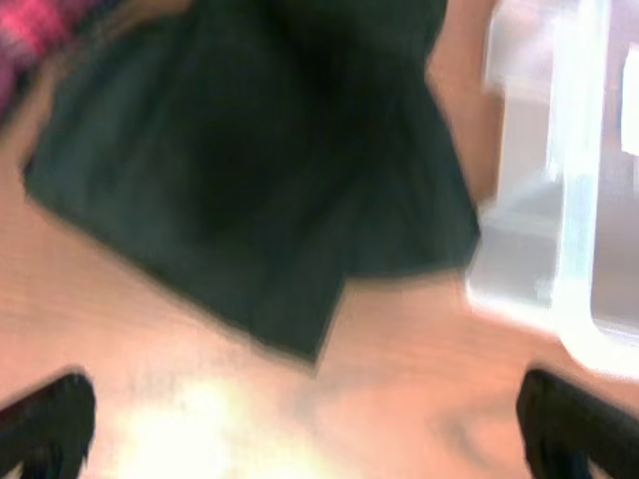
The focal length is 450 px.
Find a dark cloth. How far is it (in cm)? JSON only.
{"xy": [245, 156], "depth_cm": 27.1}
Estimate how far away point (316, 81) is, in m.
0.28
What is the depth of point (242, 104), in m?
0.27
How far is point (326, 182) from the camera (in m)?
0.28
